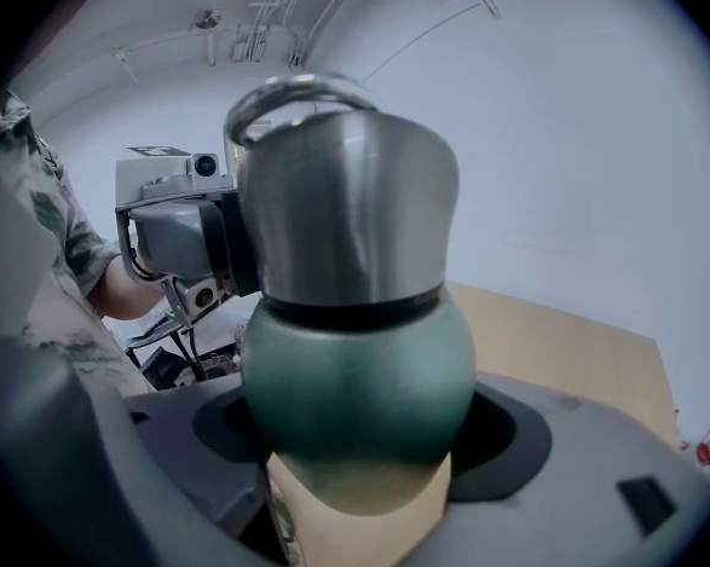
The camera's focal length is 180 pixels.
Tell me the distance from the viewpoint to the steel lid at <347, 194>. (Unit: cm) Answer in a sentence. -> The steel lid at <347, 194> is at a depth of 6.7cm.
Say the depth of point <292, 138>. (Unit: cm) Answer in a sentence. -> The estimated depth of point <292, 138> from the camera is 6.5cm.
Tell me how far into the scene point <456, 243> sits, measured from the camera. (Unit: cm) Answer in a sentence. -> The camera is separated from point <456, 243> by 83.6cm.
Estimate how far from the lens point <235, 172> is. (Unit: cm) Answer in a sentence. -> Point <235, 172> has a depth from the camera of 139.1cm.
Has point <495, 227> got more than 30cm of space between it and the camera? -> yes
